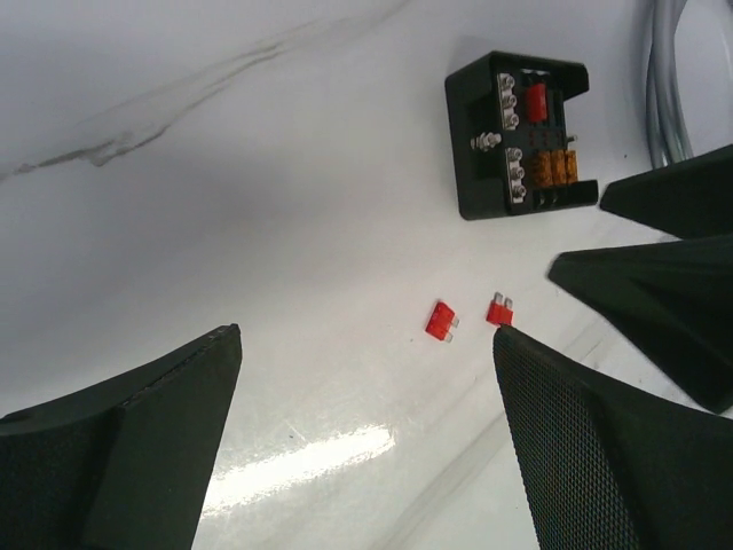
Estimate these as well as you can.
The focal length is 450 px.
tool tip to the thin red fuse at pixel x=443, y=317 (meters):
0.113
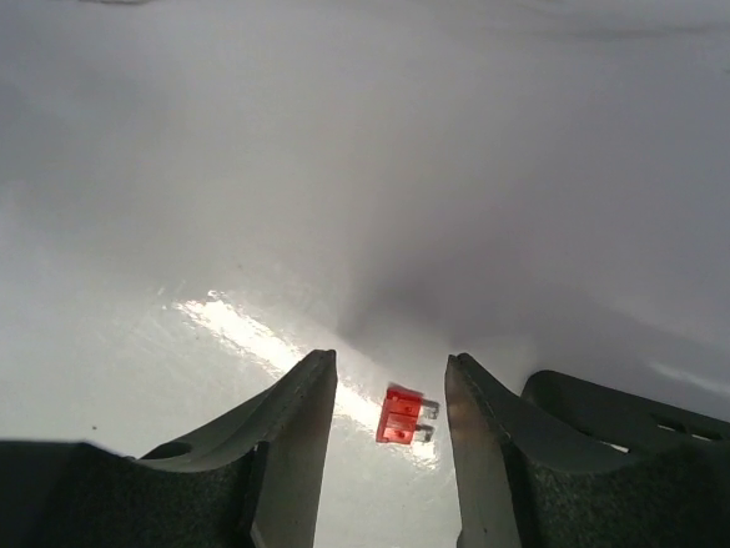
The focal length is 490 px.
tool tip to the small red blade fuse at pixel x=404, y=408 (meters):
0.028
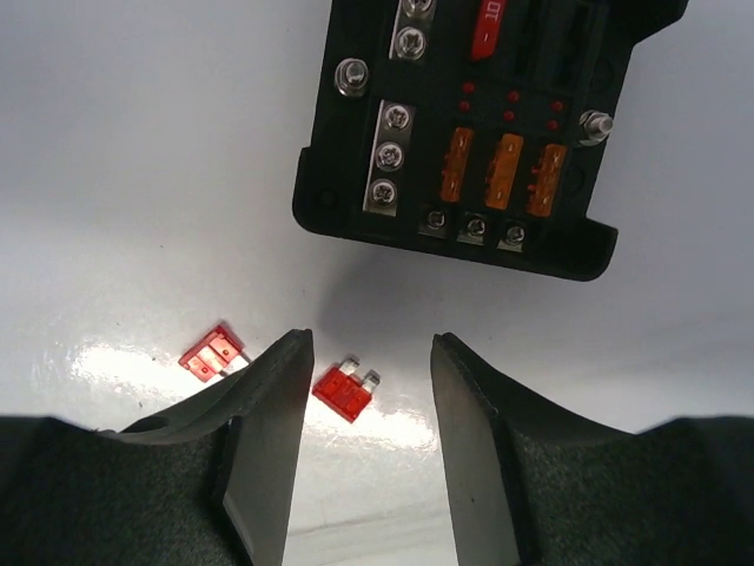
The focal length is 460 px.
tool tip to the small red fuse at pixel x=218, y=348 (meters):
0.052
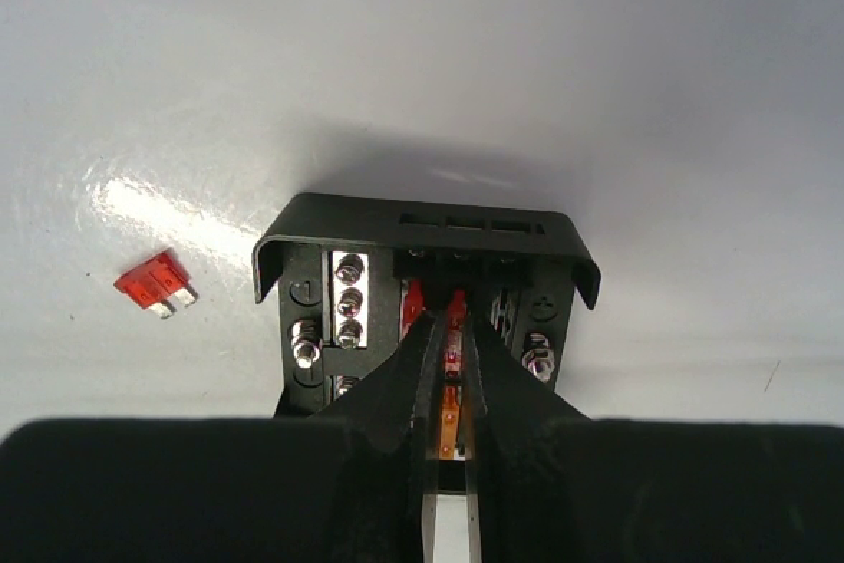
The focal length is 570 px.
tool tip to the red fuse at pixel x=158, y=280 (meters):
0.095
